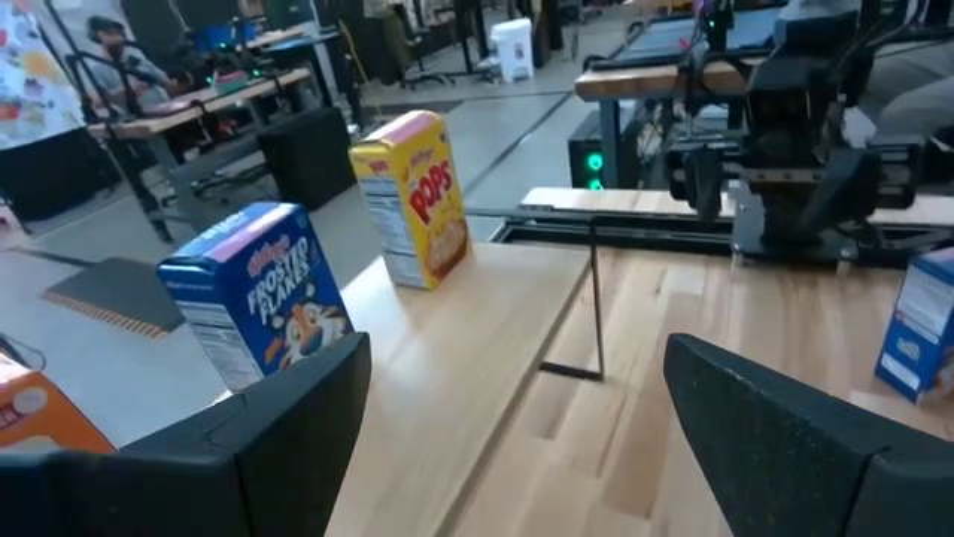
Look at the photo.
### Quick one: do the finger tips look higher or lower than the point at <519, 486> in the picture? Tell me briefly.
The finger tips are higher in the picture.

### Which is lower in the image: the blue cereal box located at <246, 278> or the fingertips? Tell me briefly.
The fingertips are lower in the image.

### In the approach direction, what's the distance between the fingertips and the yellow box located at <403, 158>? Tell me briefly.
About 10.2 in, forward only.

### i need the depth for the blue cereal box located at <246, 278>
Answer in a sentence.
I'd say 9.5 in.

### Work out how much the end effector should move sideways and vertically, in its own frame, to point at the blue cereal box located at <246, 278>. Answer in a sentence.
It's 5.0 in left and 1.2 in down.

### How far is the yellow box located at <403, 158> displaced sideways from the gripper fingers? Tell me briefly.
About 2.6 in left.

